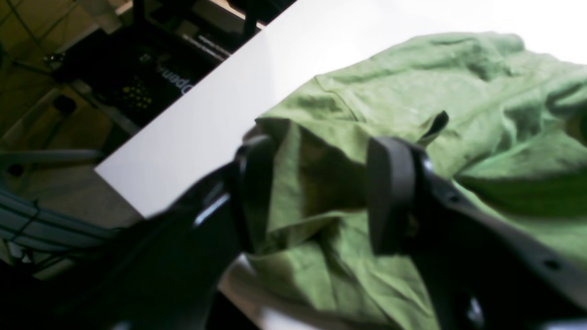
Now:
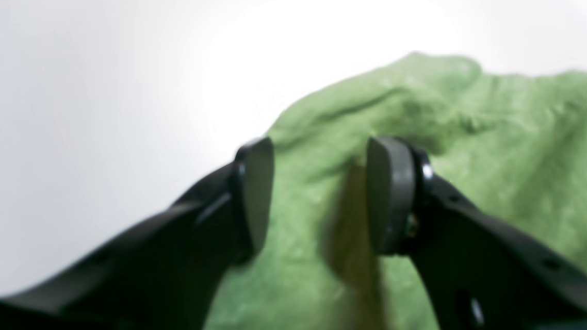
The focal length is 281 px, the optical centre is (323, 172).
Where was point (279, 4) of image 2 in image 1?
[539, 44]
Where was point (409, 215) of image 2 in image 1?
on the gripper
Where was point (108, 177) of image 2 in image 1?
[475, 103]
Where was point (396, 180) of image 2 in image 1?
moved
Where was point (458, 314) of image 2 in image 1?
on the gripper
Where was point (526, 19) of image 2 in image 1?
out of view
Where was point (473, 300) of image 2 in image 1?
on the gripper
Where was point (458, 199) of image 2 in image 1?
on the gripper
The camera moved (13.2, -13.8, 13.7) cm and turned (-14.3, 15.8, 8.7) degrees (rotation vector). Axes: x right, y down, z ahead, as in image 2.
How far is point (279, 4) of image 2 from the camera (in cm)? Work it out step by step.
Same point in image 1: (539, 44)
Lens distortion: small
With the camera's turn undone = (539, 44) rotated by (14.3, -15.8, -8.7) degrees = (433, -52)
Parallax in x = 433 - 279 = 154 px
Pixels from centre = 433 - 323 = 110 px
Depth = (focal length * move right - pixels from centre * move ahead) / parallax = (281 * 13.2 - 110 * 13.7) / 154 = (3709.2 - 1507) / 154 = 2202.2 / 154 = 14.3 cm
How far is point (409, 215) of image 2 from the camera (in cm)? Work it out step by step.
Same point in image 1: it moves with the camera, so can't triangulate
Estimated depth: about 8.8 cm
